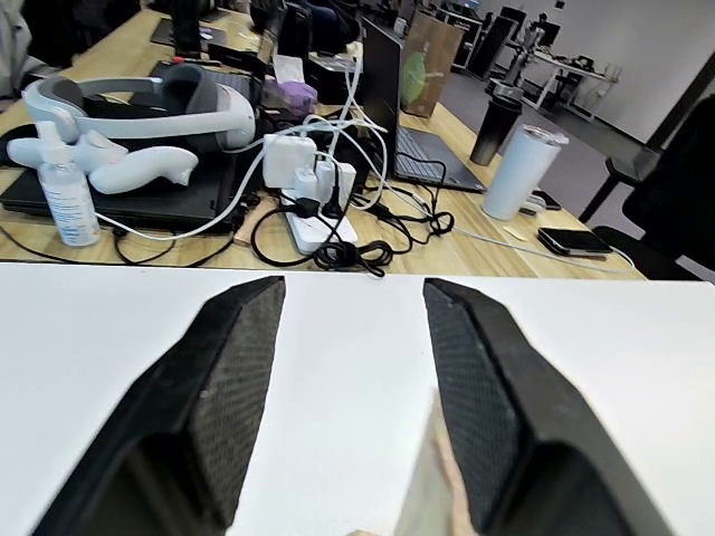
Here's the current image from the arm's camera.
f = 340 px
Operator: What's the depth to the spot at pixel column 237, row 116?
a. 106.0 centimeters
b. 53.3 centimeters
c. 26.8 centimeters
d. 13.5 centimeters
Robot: b
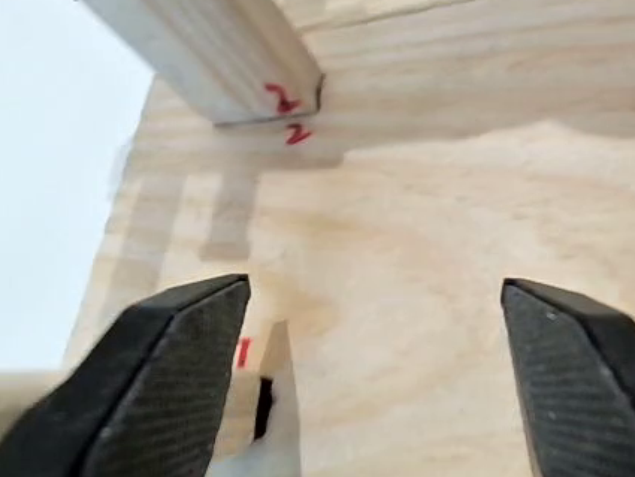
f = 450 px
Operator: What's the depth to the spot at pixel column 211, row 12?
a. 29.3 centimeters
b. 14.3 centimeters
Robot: b
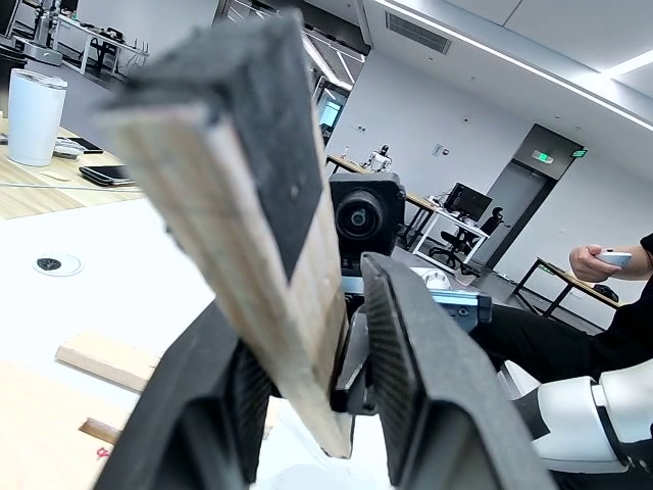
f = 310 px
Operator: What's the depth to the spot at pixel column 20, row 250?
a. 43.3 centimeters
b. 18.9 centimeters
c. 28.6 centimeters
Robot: a
